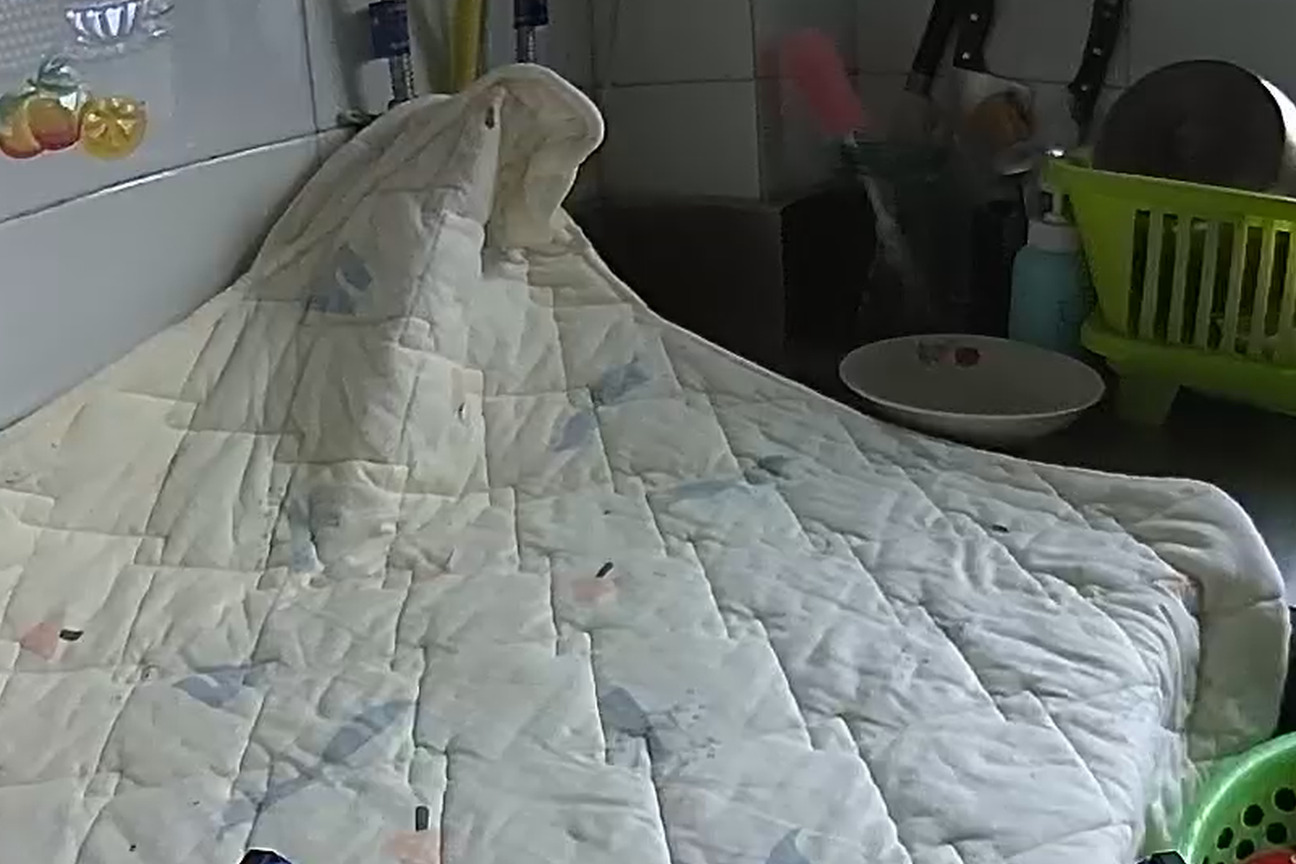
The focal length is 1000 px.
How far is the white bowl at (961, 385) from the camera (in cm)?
70.8
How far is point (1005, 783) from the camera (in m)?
0.344
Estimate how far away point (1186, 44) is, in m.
0.761
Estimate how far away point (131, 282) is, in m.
0.486
